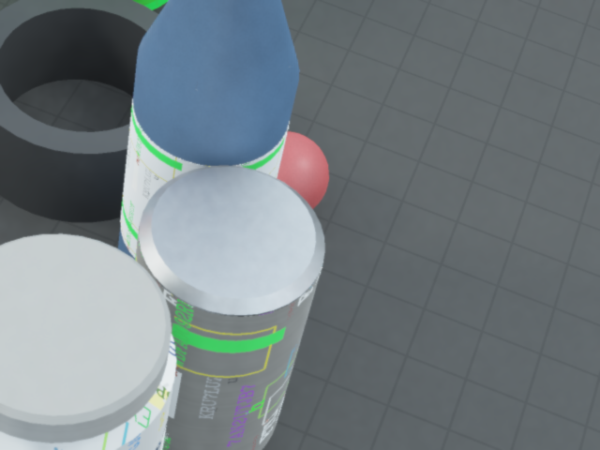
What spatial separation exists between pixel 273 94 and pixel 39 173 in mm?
152

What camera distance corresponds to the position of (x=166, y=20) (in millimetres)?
504

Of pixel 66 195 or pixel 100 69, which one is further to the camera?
pixel 100 69

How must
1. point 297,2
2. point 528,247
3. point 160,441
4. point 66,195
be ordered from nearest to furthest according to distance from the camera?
point 160,441
point 66,195
point 528,247
point 297,2

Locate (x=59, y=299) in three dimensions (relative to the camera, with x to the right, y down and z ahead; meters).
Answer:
(-0.075, 0.023, 0.449)

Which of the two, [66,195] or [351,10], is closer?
[66,195]

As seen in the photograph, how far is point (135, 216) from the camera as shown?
0.570 metres

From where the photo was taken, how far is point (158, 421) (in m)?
0.458

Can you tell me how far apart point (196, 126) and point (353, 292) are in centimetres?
16.2

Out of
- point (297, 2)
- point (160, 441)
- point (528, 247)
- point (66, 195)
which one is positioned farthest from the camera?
point (297, 2)

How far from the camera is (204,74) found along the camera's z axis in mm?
499

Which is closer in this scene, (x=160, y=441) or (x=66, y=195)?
(x=160, y=441)

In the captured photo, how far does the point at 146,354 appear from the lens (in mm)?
441

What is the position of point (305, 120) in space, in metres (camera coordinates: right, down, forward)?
(0.003, -0.051, 0.705)

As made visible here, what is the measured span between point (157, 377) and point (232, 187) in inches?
3.75

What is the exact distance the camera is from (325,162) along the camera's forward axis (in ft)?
2.133

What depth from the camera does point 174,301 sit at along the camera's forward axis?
48.8 centimetres

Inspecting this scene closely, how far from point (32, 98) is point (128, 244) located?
0.133 meters

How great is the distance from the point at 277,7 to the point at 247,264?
90 millimetres

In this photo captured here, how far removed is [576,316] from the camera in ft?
2.157

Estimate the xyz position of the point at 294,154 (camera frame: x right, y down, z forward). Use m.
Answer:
(-0.002, -0.032, 0.638)

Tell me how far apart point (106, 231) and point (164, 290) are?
16.3 cm

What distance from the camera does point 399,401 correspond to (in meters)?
0.614
